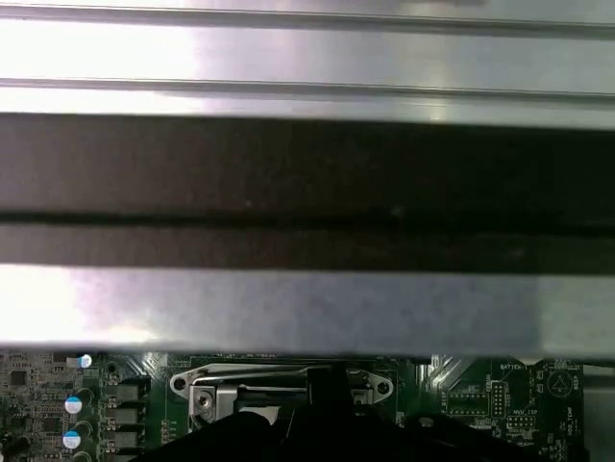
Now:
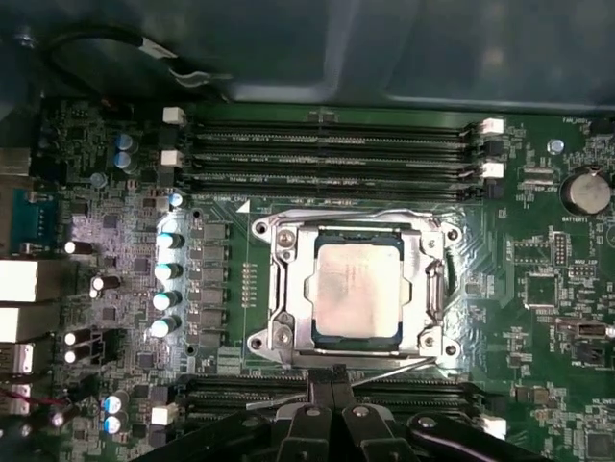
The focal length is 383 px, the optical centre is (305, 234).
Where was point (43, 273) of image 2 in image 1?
out of view
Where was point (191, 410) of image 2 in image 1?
out of view
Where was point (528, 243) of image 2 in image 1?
[463, 394]
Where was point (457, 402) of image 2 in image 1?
out of view
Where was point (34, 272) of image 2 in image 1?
out of view
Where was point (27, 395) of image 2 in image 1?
out of view
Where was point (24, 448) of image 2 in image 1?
out of view
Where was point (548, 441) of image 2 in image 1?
out of view
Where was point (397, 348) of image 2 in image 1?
out of view
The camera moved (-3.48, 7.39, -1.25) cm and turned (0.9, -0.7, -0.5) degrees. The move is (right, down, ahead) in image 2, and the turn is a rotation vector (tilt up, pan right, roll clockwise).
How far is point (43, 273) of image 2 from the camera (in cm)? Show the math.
Match in image 1: out of view, so can't triangulate
Depth ≈ 16.2 cm
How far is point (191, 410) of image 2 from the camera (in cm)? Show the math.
Match in image 1: out of view, so can't triangulate
Depth ≈ 17.8 cm
